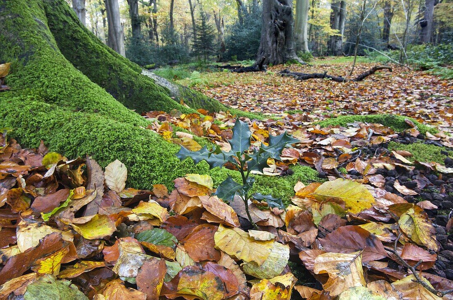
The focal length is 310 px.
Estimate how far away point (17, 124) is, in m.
0.981
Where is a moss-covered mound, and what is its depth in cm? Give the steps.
Position in the image: (379, 119)
Opposite edges: (318, 122), (436, 130)
Apparent size = sqrt((436 - 318)^2 + (130 - 122)^2) = 118 px
Real size ≈ 59.2 cm
Distance = focal length * real size / apparent size = 310 * 59.2 / 118 = 155.5 cm
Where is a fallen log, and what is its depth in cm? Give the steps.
Position in the image: (330, 76)
Opposite edges: (280, 75), (391, 71)
Apparent size = sqrt((391 - 280)^2 + (75 - 71)^2) = 111 px
Real size ≈ 144.8 cm
Distance = focal length * real size / apparent size = 310 * 144.8 / 111 = 404.4 cm
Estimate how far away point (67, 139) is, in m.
0.907
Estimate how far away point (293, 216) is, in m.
0.763
